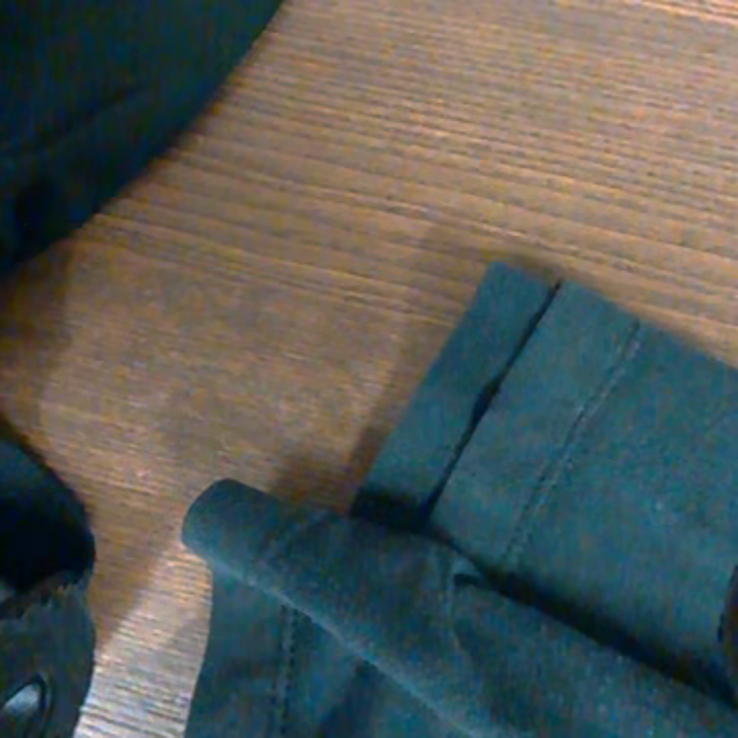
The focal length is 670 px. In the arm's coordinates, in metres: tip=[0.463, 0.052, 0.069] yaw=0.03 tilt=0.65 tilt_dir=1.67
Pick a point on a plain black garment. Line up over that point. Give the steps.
Plain black garment: pixel (495, 607)
Going straight down, the gripper lands at: (420, 566)
Error right in the image ≈ 0.017 m
Error up in the image ≈ -0.010 m
Image right, in the arm's axes = (cos(yaw), sin(yaw)) = (cos(0.03), sin(0.03)) = (1.000, 0.030)
Image up, in the arm's axes = (-sin(yaw), cos(yaw)) = (-0.030, 1.000)
Move = error right × image right + error up × image up = 0.017 × (1.000, 0.030) + (-0.010) × (-0.030, 1.000) = (0.017, -0.009) m
Target = tip + move = (0.463, 0.052) + (0.017, -0.009) = (0.480, 0.043) m
Distance to move = √(0.017² + (-0.009)²) = 0.019 m
Lined up before moving (within 0.02 m)? 0.019 < 0.02, so yes
